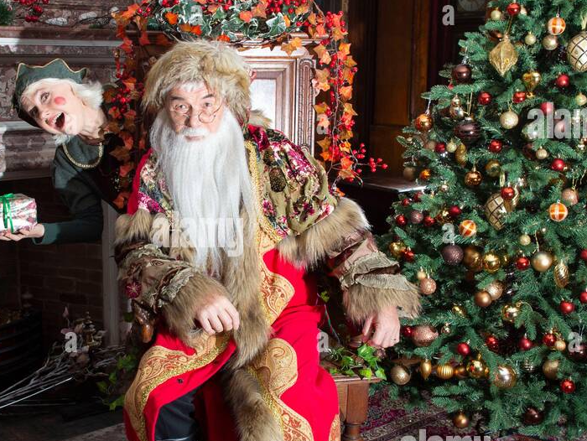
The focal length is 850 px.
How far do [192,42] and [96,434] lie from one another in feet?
6.48

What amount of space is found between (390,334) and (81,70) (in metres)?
1.57

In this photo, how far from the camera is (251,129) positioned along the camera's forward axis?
9.51ft

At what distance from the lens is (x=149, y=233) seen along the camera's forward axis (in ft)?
8.64

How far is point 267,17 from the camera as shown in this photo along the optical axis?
358 centimetres

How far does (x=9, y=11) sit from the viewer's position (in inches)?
143

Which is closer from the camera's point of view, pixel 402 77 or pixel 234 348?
pixel 234 348

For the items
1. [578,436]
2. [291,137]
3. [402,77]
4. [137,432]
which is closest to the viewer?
[137,432]

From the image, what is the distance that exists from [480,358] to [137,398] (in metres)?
1.50

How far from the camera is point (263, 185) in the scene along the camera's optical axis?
9.16ft

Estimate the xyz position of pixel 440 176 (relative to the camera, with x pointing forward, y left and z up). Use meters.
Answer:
(3.45, -0.57, 0.17)

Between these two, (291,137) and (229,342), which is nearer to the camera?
(229,342)

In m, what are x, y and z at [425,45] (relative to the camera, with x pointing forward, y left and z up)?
(5.76, -0.84, 1.13)

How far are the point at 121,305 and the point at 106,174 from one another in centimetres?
131

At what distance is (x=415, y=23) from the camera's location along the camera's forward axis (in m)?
5.72

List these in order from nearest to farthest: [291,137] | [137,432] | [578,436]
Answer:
[137,432] < [578,436] < [291,137]

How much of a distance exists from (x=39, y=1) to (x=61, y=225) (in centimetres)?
133

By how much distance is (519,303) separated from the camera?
3329mm

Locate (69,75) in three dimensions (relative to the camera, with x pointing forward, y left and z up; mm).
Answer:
(3117, 827, 537)

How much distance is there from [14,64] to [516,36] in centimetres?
208

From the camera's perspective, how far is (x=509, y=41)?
3.33 metres

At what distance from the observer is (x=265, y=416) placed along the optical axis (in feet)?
8.02
